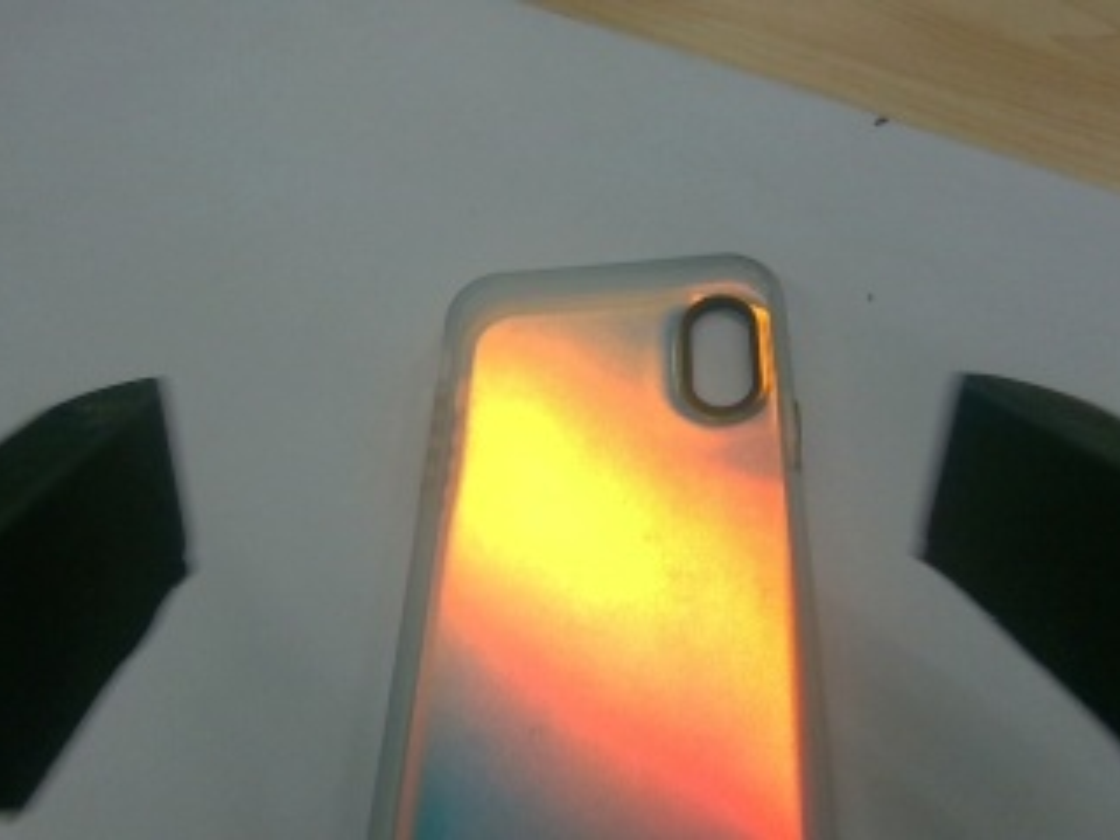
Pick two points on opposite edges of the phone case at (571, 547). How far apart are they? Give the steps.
True size ≈ 7.4 cm
Edges: (418, 547), (792, 547)
Size in pixels = 792 − 418 = 374 px
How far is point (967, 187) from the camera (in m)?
0.177
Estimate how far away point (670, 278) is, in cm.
18.1
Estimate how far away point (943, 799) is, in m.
0.119
